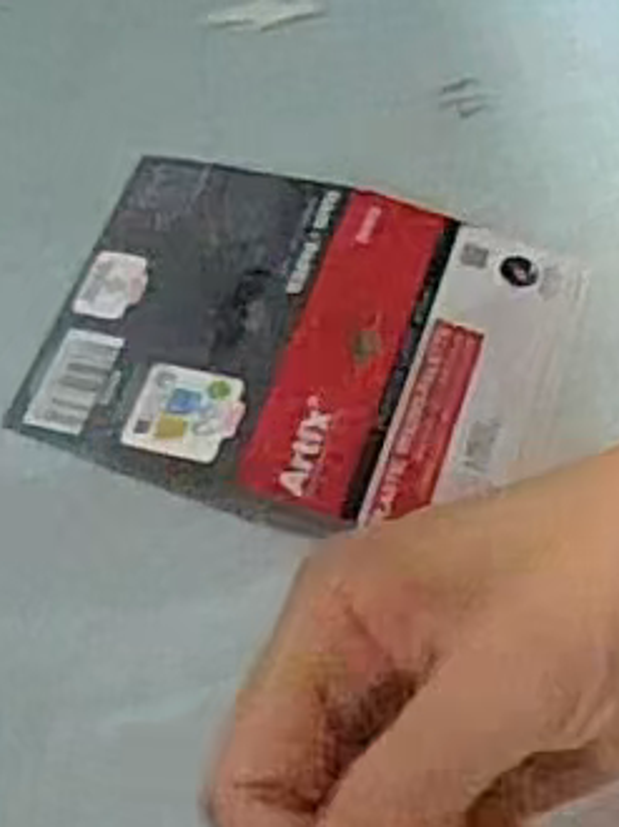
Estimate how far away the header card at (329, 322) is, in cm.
37.7
